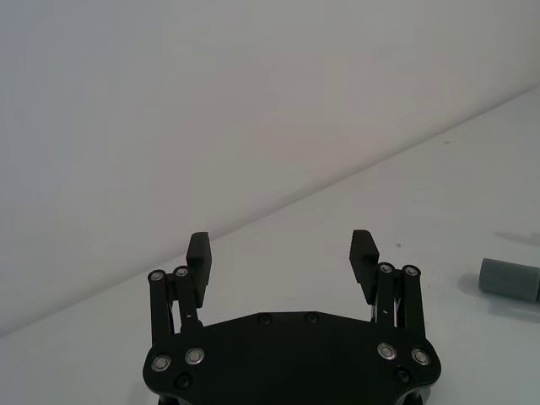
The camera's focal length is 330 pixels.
Prompt: From the camera, how far is the spot at column 404, row 247?
Response: 13.5 inches

